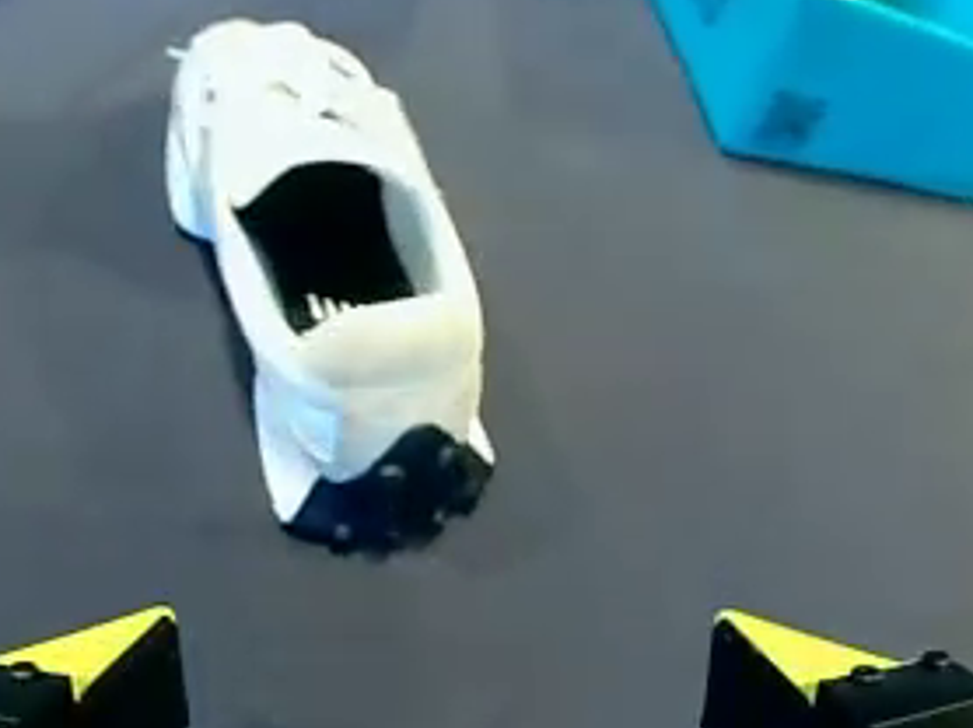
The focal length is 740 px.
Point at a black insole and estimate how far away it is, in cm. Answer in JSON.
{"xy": [316, 229], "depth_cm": 28.3}
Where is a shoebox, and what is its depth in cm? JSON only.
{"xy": [915, 82], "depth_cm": 40.0}
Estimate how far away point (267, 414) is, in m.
0.295
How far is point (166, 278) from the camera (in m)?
0.349
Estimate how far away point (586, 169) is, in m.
0.432
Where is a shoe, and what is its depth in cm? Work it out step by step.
Position in the image: (295, 159)
Endpoints: (231, 312), (456, 234)
Size in the image = √((456 - 231)² + (312 - 234)²) = 238 px
True size ≈ 8.3 cm
Distance from the camera = focal length · true size / size in the image = 740 · 8.3 / 238 = 25.8 cm
